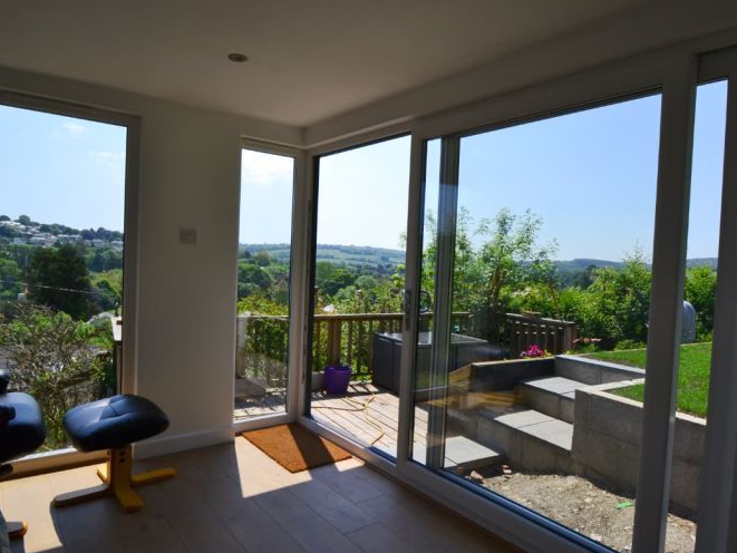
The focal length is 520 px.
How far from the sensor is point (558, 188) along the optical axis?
7.67 ft

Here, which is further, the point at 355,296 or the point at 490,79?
the point at 355,296

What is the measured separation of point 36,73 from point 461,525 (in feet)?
11.1

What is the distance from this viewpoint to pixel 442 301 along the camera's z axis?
2968mm

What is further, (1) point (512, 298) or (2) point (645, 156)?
(1) point (512, 298)

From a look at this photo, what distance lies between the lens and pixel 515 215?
8.33 feet

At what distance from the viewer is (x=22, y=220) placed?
123 inches

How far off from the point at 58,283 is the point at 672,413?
3350mm

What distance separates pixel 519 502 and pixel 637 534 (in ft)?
2.10

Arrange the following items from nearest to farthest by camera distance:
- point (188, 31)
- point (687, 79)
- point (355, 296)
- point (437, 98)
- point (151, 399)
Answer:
point (687, 79) → point (188, 31) → point (437, 98) → point (151, 399) → point (355, 296)

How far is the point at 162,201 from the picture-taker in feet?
11.4

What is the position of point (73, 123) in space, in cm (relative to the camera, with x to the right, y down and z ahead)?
(-179, -93, 324)

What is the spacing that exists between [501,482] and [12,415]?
228 cm

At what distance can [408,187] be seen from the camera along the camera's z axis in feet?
10.4

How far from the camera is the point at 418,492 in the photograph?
3.03 meters

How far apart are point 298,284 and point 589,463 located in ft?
8.52

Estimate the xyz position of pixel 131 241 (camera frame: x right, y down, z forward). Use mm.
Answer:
(-1527, -226, 3425)

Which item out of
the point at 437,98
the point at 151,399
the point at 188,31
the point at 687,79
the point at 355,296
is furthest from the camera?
the point at 355,296

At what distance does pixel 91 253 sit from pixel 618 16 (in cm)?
315

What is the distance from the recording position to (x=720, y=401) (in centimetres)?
175

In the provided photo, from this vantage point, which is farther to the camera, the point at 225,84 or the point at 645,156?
the point at 225,84

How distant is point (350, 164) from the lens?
3.83 metres

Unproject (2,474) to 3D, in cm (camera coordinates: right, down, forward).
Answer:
(-173, 94, 254)
